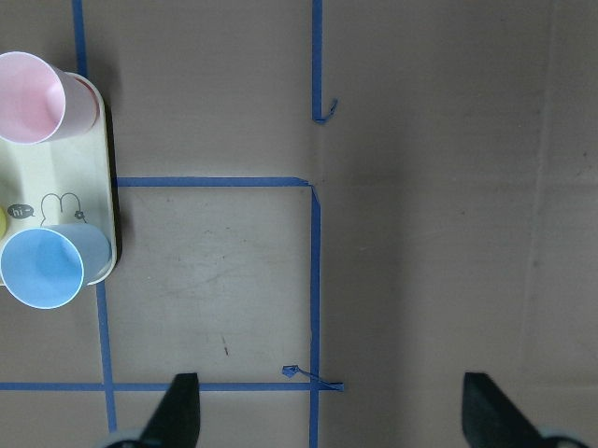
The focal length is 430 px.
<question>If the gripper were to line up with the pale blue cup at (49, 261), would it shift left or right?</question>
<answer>Left</answer>
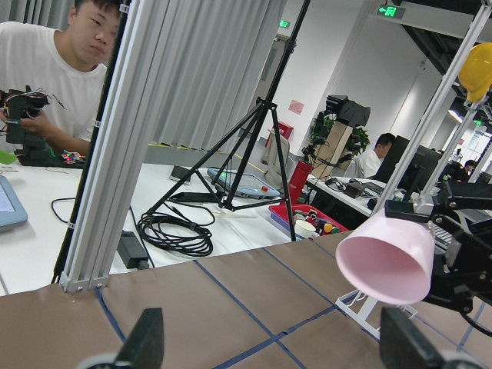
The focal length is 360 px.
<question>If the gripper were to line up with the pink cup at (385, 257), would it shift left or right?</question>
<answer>Right</answer>
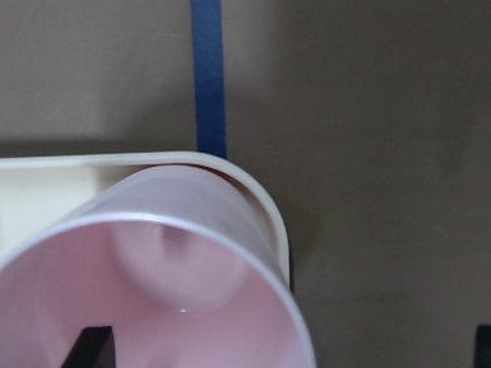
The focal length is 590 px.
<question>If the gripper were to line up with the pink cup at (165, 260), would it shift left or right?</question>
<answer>Left</answer>
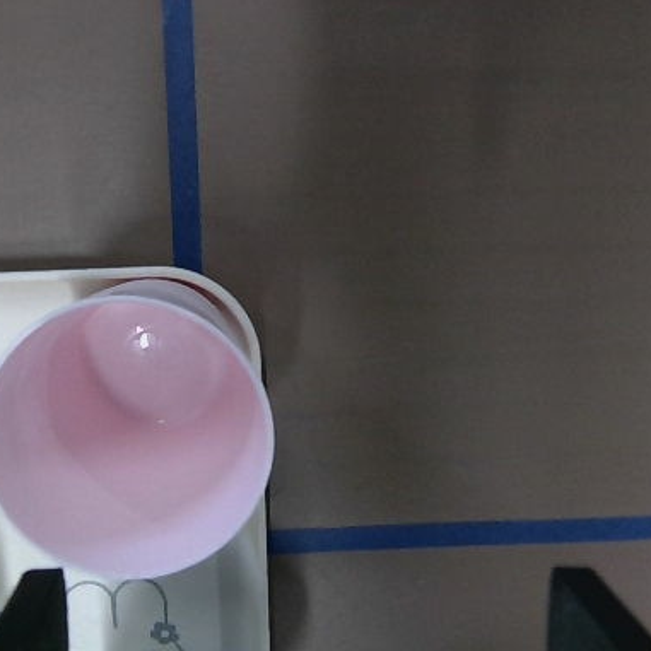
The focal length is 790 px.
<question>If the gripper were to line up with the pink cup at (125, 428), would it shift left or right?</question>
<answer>Left</answer>
